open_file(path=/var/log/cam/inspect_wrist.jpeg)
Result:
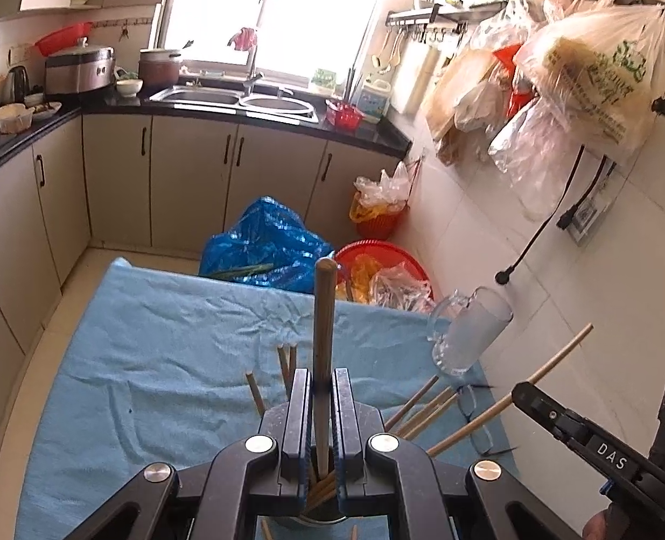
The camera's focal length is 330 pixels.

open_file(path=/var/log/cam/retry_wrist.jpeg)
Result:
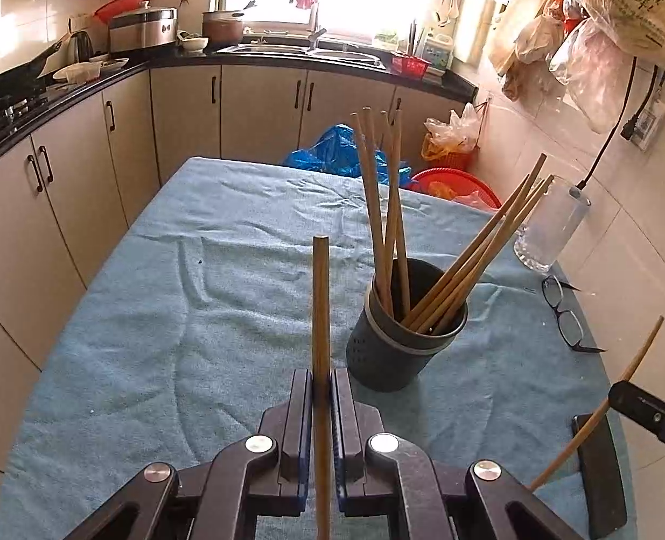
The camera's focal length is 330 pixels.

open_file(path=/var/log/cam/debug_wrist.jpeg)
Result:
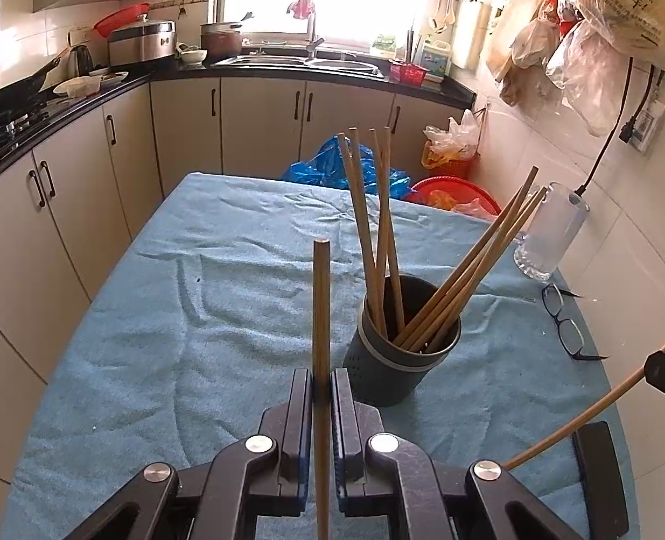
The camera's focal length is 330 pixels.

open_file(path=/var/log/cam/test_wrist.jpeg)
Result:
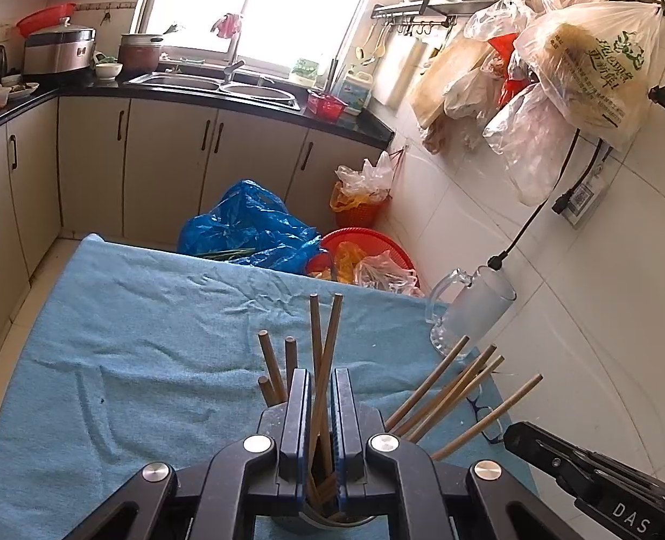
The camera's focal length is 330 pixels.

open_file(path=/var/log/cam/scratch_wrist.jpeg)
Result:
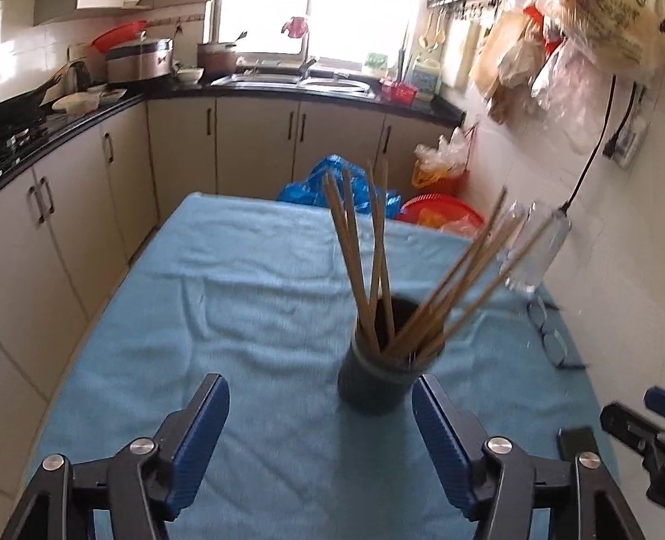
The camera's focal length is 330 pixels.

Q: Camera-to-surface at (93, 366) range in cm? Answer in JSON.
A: {"answer_cm": 28.5}
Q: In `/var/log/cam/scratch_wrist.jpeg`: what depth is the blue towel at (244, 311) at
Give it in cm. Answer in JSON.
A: {"answer_cm": 39.1}
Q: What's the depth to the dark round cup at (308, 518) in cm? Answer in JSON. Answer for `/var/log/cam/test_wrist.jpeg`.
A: {"answer_cm": 19.3}
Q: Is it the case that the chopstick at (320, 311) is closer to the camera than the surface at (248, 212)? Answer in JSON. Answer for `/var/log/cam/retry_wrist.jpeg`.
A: {"answer": true}
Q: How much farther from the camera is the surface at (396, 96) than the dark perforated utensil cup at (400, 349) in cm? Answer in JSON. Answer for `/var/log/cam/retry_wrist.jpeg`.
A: {"answer_cm": 100.4}
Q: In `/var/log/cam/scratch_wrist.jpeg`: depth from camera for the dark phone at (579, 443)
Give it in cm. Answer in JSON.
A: {"answer_cm": 29.1}
